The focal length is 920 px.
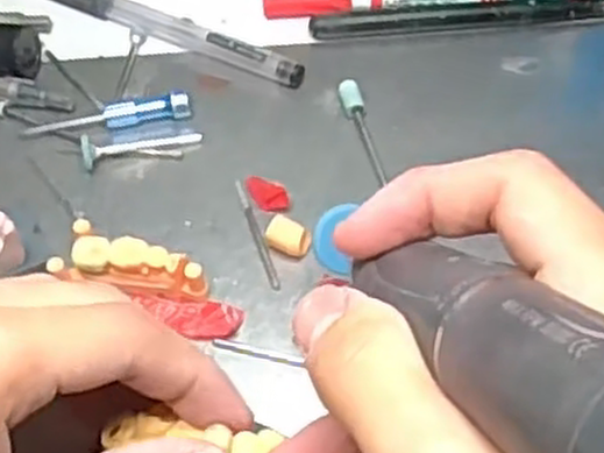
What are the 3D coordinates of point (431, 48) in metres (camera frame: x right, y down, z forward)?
(0.047, -0.064, 0.339)

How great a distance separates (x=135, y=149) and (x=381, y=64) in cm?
9.3

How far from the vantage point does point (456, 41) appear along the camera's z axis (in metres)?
0.340

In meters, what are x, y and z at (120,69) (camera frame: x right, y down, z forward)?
(-0.067, -0.058, 0.346)

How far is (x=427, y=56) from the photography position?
33.7 centimetres

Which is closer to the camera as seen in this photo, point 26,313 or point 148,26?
point 26,313

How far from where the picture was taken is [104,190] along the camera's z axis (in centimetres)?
31.1

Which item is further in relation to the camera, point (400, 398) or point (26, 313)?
point (26, 313)

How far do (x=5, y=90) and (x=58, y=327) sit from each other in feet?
0.557

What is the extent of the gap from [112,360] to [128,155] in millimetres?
136

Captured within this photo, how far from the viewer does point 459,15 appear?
34.4cm

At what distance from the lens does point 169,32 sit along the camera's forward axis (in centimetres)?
35.1

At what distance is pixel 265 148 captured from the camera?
31.6 cm

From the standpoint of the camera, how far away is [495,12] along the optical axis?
0.343 m

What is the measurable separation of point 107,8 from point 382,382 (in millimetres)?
241

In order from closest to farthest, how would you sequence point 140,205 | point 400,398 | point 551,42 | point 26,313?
point 400,398, point 26,313, point 140,205, point 551,42

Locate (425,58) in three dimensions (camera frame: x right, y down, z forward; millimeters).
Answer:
(44, -60, 336)

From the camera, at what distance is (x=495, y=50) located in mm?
337

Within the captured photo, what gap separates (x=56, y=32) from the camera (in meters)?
0.357

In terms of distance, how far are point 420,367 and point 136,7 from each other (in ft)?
0.783

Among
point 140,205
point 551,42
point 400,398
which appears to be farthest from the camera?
point 551,42

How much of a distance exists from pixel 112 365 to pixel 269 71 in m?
0.164

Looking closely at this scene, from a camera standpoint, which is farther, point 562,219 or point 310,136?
point 310,136
